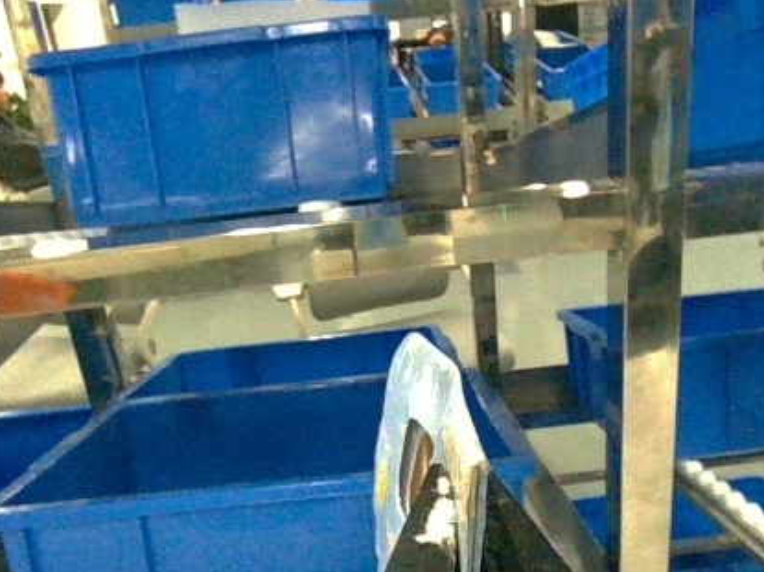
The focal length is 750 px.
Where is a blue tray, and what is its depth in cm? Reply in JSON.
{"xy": [247, 120], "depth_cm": 73.5}
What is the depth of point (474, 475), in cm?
8.9
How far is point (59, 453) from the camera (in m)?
0.767
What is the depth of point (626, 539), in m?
0.546
